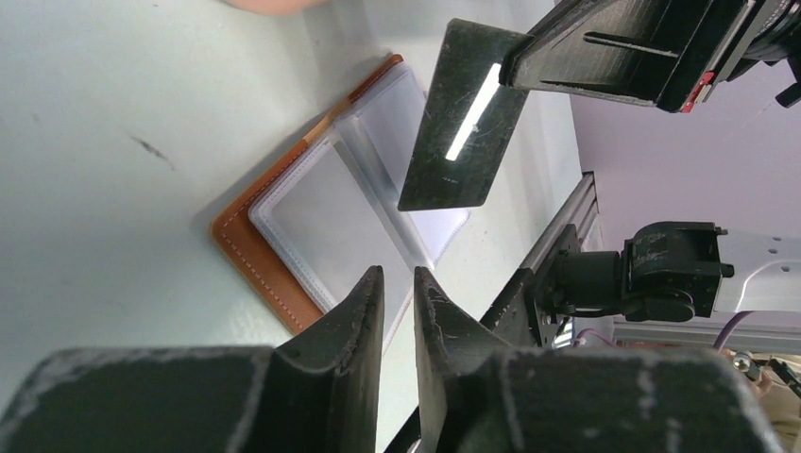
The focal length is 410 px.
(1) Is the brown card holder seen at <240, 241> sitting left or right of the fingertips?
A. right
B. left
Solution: B
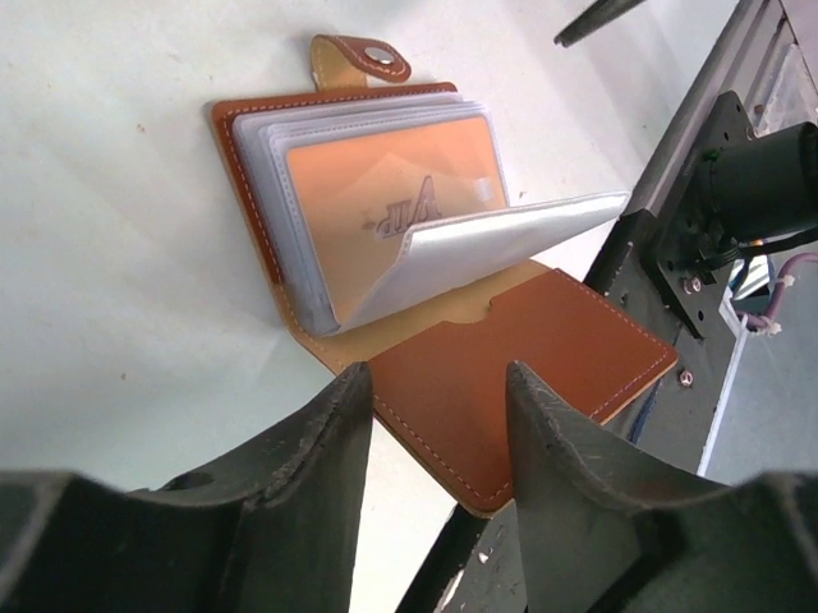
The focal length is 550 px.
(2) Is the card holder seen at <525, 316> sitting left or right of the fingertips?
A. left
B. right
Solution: B
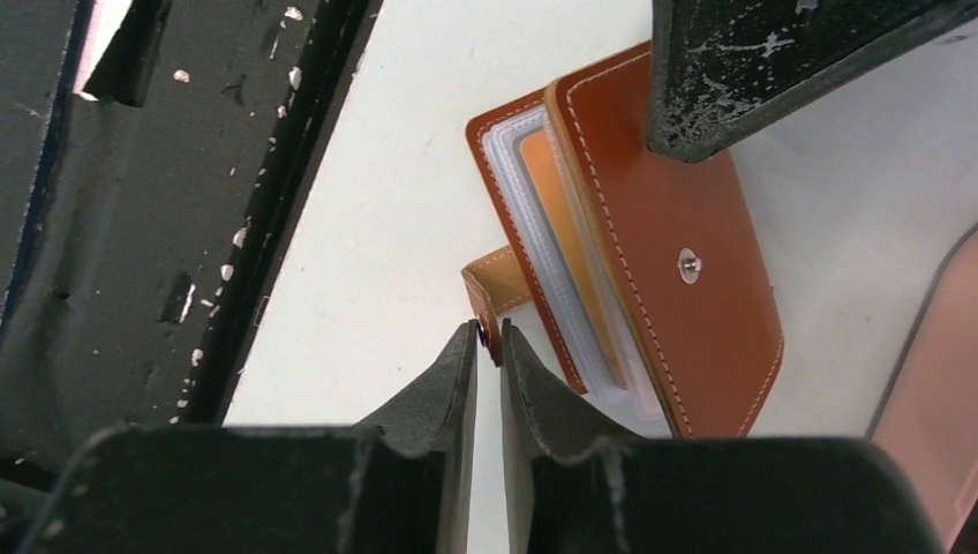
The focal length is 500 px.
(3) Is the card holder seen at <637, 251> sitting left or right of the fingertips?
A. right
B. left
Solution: A
